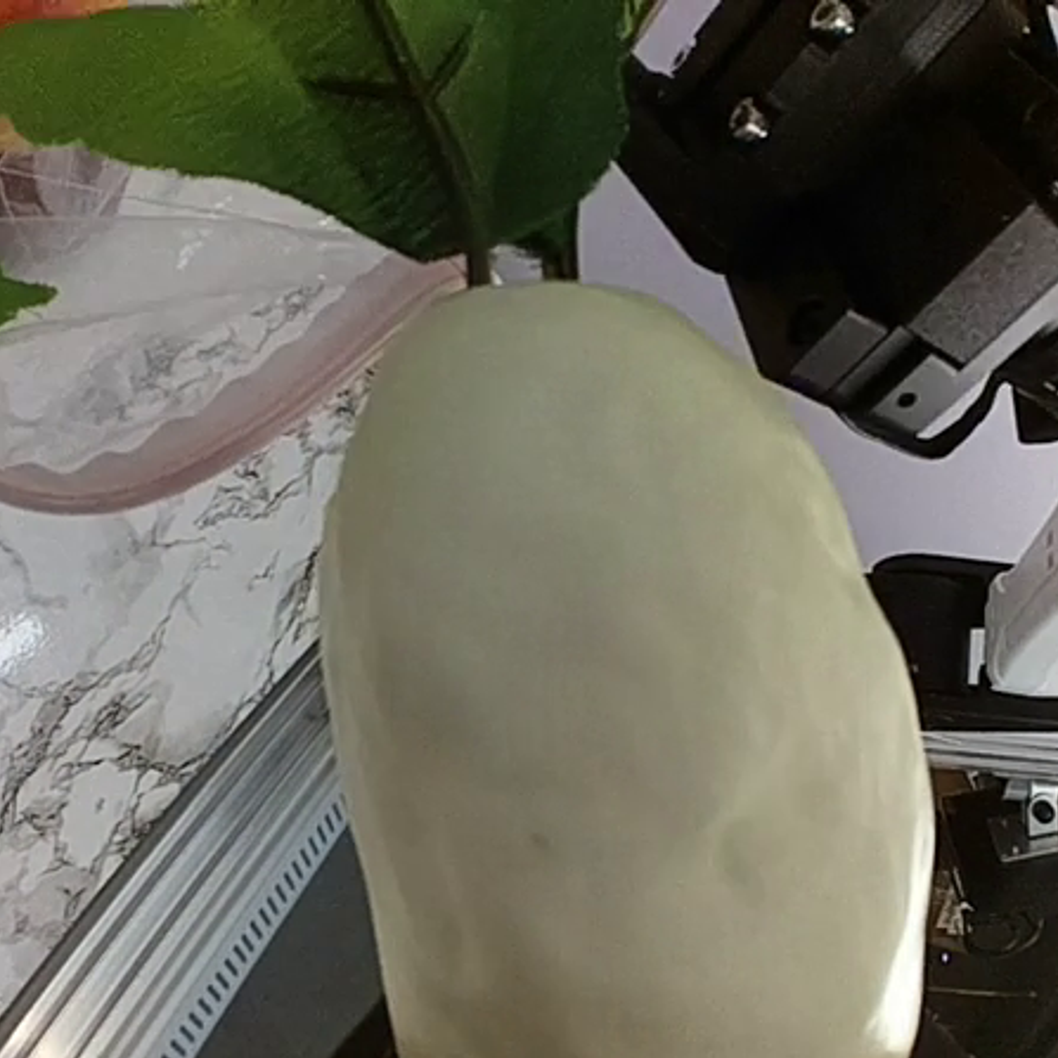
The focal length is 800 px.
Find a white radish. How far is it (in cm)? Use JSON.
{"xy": [623, 704], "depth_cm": 5.9}
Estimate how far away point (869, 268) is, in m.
0.10
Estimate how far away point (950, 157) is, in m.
0.09
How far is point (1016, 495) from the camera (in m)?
0.64
